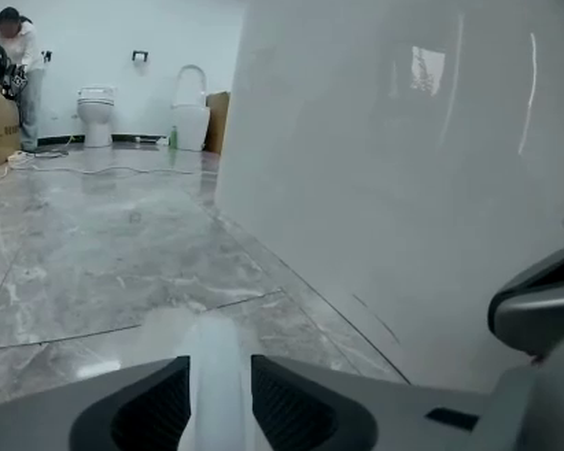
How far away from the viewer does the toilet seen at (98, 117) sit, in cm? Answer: 127.4 cm
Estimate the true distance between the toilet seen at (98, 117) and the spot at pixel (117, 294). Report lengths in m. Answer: 2.025 m
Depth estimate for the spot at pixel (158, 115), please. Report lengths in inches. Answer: 84.5 in
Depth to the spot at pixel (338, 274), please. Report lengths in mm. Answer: 306 mm
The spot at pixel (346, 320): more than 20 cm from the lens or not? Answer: yes
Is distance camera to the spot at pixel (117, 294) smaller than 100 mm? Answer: no
